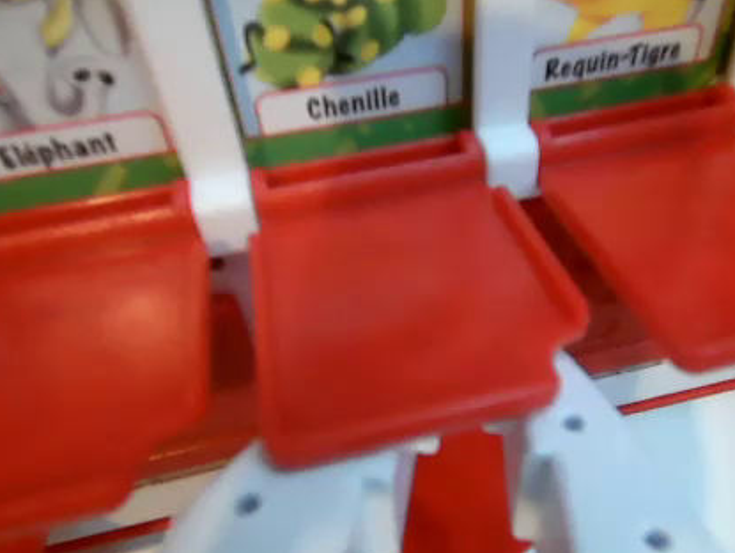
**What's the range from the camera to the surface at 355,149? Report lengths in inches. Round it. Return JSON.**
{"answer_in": 3}

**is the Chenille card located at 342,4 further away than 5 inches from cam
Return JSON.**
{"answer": false}

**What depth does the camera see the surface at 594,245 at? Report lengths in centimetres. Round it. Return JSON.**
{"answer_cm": 6}

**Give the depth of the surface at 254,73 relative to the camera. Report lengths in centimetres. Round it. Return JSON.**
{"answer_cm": 6}

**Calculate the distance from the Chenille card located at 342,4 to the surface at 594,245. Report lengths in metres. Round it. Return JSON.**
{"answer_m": 0.03}

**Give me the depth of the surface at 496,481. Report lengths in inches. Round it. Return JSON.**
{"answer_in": 3}

